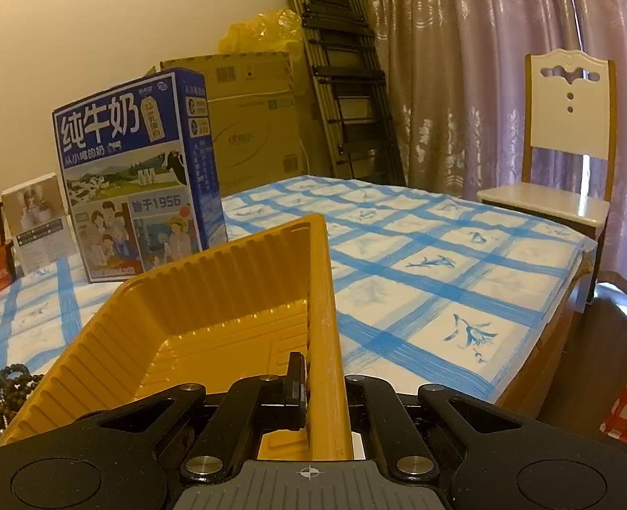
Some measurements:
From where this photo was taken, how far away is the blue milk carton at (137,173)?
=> 434 mm
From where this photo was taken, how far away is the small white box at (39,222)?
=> 584 mm
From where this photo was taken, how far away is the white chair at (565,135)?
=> 1029 mm
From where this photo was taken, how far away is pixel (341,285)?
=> 414 mm
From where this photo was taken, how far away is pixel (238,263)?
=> 292 mm
